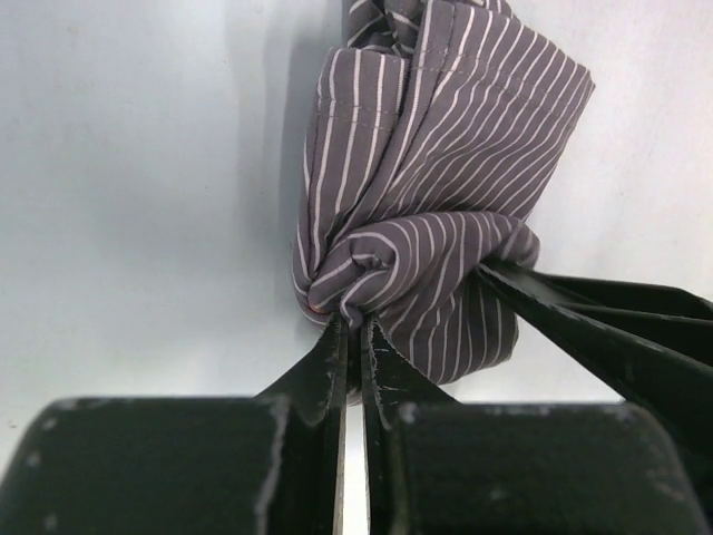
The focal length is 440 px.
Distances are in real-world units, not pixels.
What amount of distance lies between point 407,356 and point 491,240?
0.049 meters

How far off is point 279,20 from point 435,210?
76 mm

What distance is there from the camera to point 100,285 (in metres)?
0.121

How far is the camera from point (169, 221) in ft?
0.407

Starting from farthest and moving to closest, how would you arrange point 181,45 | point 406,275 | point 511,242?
point 511,242
point 406,275
point 181,45

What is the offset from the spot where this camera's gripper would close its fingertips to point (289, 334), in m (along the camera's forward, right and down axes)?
(0.010, -0.024, 0.005)

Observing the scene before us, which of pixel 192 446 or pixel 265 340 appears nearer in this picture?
pixel 192 446

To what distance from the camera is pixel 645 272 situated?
27.9 centimetres

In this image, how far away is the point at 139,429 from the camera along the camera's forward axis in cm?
3.3

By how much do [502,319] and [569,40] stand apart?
0.379 ft

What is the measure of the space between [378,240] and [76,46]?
0.087m

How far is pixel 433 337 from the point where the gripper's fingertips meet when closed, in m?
0.029

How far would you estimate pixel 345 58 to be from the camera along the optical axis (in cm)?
11.6

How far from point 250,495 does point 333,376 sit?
2.39 inches

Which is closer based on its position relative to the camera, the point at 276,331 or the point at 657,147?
the point at 276,331

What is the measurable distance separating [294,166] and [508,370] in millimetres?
171

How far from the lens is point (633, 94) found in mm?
206

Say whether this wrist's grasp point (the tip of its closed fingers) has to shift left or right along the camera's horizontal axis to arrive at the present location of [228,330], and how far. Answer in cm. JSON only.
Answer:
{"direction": "left", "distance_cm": 4.2}

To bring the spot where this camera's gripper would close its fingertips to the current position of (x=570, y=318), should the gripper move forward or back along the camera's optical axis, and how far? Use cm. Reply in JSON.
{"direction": "back", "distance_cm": 3.0}

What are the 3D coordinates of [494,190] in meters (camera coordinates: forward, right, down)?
(0.159, 0.049, -0.030)

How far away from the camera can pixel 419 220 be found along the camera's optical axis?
13.4cm

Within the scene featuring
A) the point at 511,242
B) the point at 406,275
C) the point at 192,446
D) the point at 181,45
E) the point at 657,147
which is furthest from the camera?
the point at 657,147

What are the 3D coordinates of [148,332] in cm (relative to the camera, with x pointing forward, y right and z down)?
(13.3, -6.5, 1.9)

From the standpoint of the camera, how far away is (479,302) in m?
0.158

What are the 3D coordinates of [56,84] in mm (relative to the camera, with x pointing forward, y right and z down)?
(99, -70, -43)

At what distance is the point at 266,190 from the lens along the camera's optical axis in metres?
0.135

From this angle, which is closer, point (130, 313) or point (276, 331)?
point (130, 313)
